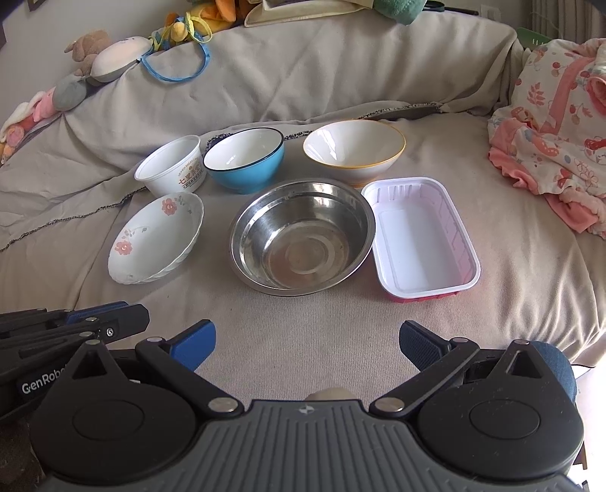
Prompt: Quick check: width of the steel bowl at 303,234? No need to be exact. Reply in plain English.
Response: I'd say 17 cm.

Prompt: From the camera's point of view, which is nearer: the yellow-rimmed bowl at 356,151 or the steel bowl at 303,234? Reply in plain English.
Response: That's the steel bowl.

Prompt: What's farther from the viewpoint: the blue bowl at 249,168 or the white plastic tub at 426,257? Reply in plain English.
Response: The blue bowl is more distant.

